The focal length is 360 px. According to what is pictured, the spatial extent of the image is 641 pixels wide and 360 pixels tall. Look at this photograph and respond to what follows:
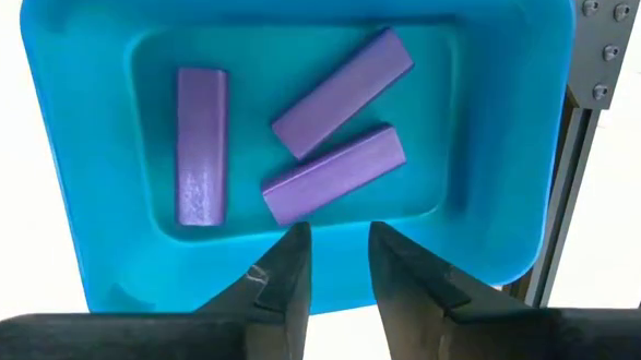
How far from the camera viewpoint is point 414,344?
7.5 centimetres

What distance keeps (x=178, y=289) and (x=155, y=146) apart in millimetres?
71

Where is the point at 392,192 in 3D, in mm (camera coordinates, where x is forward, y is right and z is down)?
(211, 42, 7)

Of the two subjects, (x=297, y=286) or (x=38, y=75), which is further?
(x=38, y=75)

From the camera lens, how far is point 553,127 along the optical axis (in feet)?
0.492

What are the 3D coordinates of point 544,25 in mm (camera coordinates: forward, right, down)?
(144, 91, -63)

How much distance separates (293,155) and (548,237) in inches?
6.87

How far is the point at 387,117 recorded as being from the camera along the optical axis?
19.8 cm

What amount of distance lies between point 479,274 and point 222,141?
0.137 meters

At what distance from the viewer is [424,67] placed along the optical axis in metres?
0.195

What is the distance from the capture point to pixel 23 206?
0.171 m

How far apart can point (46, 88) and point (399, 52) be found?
0.145 metres

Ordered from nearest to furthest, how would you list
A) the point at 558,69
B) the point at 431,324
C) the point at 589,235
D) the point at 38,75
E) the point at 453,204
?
the point at 431,324 → the point at 38,75 → the point at 558,69 → the point at 453,204 → the point at 589,235

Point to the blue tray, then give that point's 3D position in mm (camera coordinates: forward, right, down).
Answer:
[66,117], at (112, -82, -20)

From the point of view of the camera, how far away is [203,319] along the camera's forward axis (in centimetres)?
3.4

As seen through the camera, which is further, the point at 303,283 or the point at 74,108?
the point at 74,108

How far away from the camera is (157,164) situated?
178mm

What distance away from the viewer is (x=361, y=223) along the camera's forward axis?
21.1 centimetres
